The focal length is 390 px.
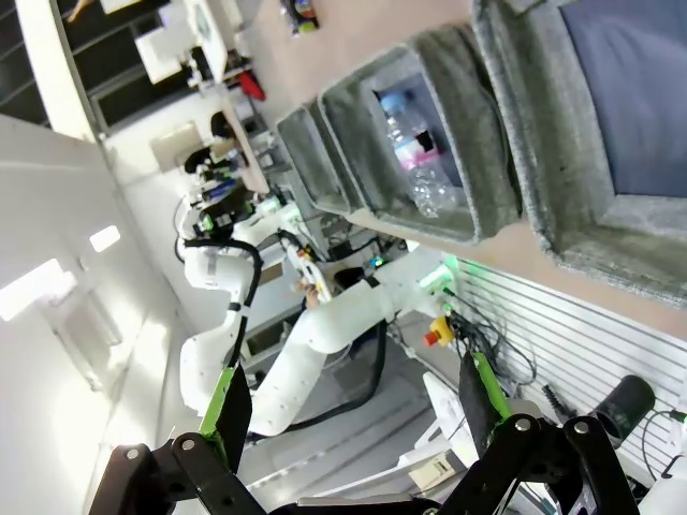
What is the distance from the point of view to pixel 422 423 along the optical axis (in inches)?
144.61

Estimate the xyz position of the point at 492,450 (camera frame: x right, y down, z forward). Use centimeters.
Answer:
(3.8, 4.6, 8.6)

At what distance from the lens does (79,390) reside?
6.953 feet

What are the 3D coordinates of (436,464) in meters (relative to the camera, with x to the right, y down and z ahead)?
(0.336, 0.695, 1.244)

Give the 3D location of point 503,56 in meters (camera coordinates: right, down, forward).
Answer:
(0.121, -0.157, 0.244)

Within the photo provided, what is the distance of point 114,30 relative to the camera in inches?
165.00

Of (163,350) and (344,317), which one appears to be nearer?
(344,317)

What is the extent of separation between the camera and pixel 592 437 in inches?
3.29

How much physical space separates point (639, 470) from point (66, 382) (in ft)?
9.21

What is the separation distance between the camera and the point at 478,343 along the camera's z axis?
3.181ft

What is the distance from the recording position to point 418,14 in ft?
1.25

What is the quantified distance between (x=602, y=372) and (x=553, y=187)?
1.564ft

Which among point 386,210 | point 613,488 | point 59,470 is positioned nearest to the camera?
point 613,488

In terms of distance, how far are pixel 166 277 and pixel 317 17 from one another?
5.94 m

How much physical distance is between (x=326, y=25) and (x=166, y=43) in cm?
438.3

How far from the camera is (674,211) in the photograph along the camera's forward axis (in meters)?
0.21

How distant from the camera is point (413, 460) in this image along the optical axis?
112.6 centimetres

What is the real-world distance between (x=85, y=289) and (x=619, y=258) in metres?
3.63

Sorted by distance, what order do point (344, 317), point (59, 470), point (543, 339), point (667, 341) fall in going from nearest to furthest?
point (667, 341) < point (543, 339) < point (344, 317) < point (59, 470)

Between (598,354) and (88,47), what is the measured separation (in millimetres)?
6433

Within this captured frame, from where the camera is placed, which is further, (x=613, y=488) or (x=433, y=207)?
(x=433, y=207)

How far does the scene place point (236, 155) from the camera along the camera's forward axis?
2422 millimetres

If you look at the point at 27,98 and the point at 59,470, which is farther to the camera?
the point at 27,98
